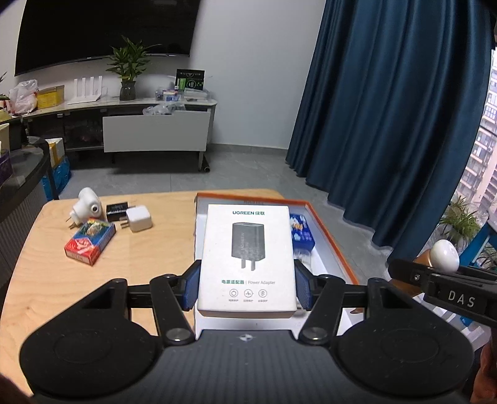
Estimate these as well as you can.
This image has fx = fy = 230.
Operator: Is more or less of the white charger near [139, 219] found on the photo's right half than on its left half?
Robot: Less.
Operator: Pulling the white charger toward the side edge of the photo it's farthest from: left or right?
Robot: Right.
